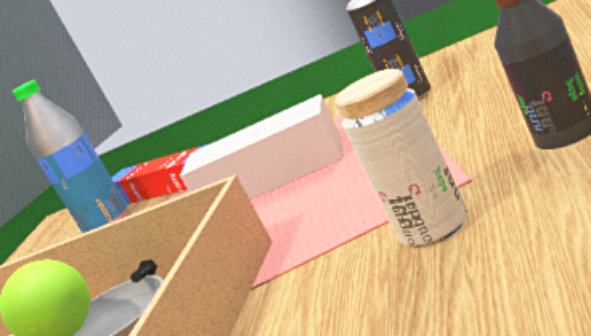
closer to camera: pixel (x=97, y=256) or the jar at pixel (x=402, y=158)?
the jar at pixel (x=402, y=158)

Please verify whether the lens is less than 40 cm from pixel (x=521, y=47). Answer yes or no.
no

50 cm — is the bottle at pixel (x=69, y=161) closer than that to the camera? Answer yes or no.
no

